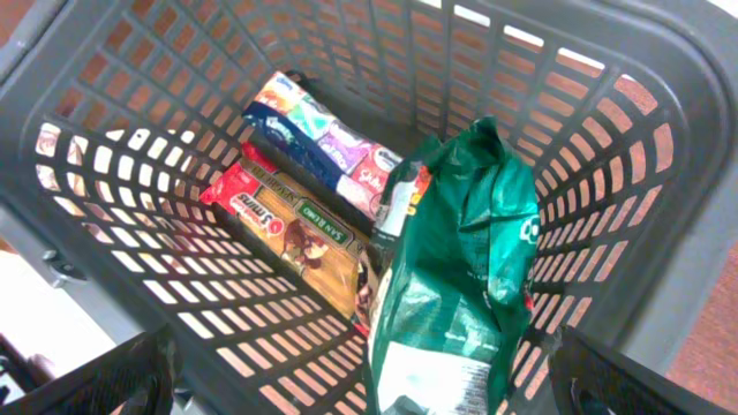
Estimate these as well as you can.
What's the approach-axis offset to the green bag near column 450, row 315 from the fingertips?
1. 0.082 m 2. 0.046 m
1
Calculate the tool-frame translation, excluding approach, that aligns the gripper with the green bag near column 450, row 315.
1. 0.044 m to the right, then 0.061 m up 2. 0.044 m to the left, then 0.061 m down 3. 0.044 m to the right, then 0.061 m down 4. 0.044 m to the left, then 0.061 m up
3
